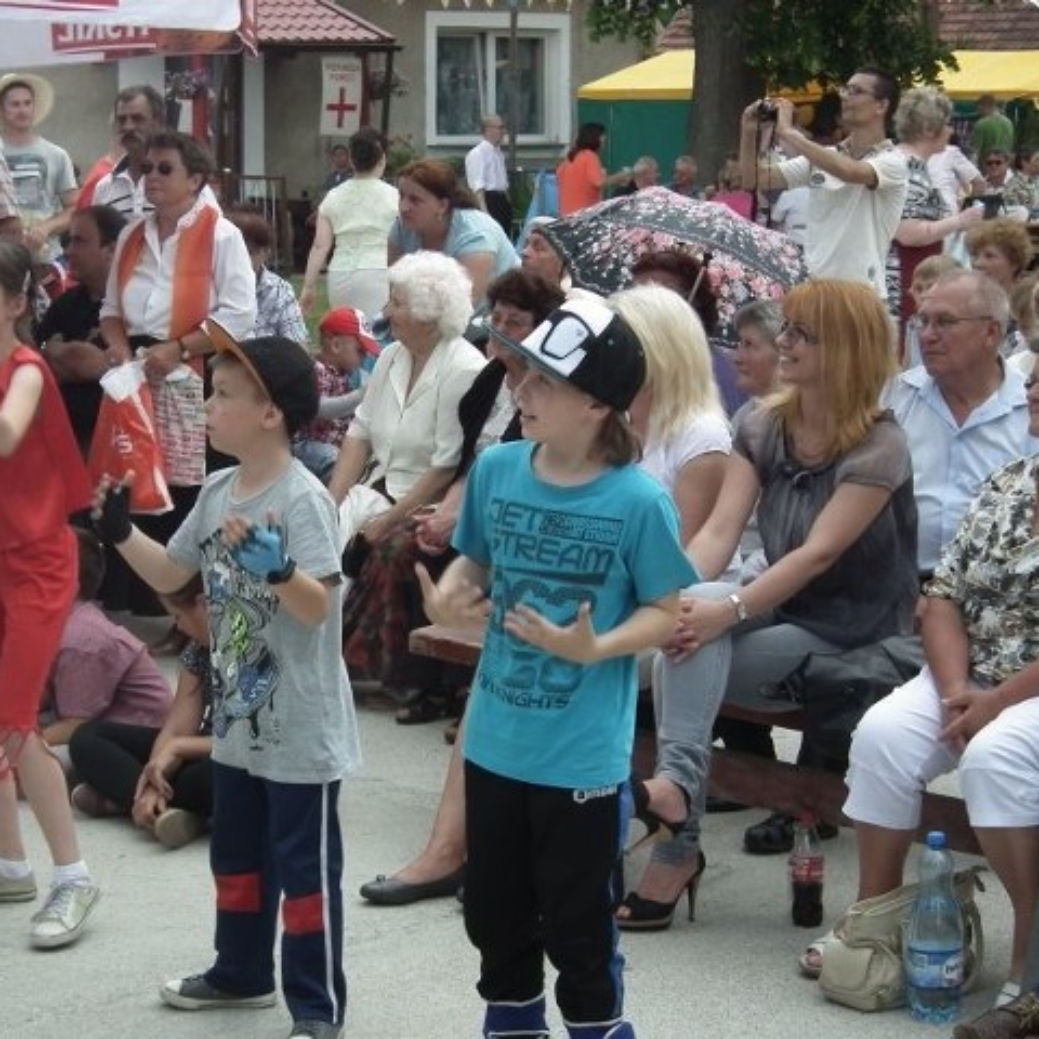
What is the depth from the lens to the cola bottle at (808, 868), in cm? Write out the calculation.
Opposite edges: (806, 820), (806, 928)
Real span across the line of sight ≈ 26.6 cm
Span in the image = 928 - 820 = 108 px
Focal length ≈ 2310 px
Distance = focal length × real span / span in the image = 2310 × 26.6 / 108 = 568.9 cm
